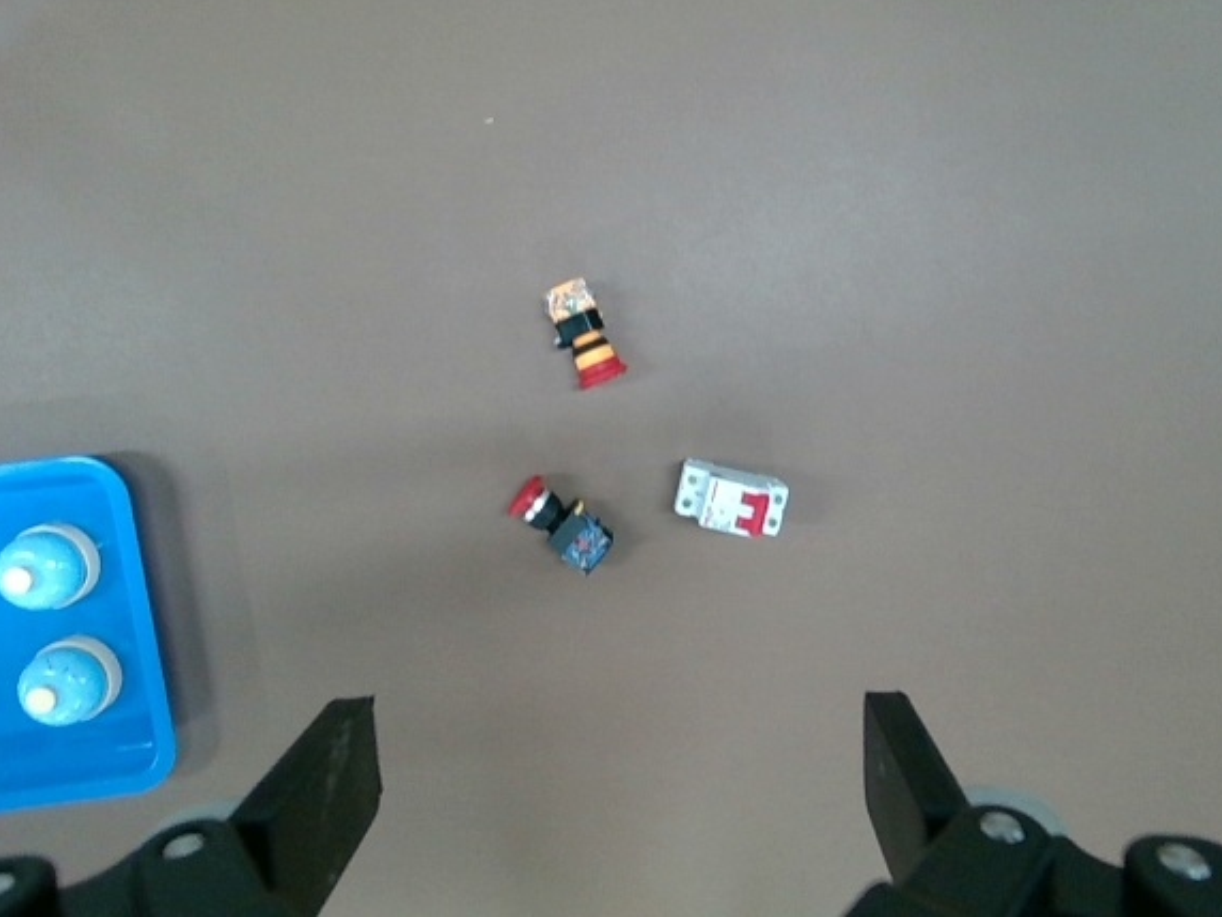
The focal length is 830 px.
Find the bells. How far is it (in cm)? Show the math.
Pixel: (45, 569)
Endpoints: (16, 537), (77, 599)
Apparent size = √((77 - 16)² + (599 - 537)²) = 87 px
Real size ≈ 6.2 cm
Distance = focal length · real size / apparent size = 830 · 6.2 / 87 = 59.1 cm
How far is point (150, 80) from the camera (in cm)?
60.3
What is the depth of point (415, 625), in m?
0.651
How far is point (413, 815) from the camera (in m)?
0.668
